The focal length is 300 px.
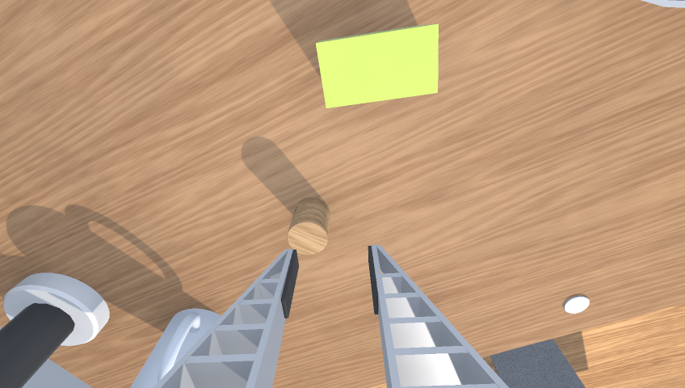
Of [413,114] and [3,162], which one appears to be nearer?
[413,114]

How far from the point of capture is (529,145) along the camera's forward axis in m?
0.237

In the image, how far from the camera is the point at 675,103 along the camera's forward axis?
8.72 inches

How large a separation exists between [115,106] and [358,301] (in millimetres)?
276

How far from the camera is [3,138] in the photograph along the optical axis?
240 mm

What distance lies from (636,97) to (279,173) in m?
0.273

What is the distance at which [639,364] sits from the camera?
69.70 inches

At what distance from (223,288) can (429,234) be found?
216 mm

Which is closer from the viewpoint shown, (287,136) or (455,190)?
(287,136)

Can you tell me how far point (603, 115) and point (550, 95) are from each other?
0.153 ft

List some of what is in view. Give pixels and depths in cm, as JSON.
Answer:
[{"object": "mug", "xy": [155, 359], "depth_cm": 28.1}, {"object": "coin", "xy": [576, 304], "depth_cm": 31.7}, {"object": "cylinder", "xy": [309, 226], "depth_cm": 22.9}, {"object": "block", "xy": [380, 65], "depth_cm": 16.5}]

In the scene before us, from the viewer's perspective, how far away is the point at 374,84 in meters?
0.169

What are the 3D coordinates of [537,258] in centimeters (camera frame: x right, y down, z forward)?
(18.7, 6.2, 29.1)

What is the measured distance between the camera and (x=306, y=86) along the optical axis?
0.717 ft

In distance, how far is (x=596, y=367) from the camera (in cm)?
178.6

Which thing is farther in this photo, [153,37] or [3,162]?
[3,162]

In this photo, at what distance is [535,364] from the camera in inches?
59.87

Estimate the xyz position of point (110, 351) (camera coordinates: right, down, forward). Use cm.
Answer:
(-28.1, 19.0, 36.6)
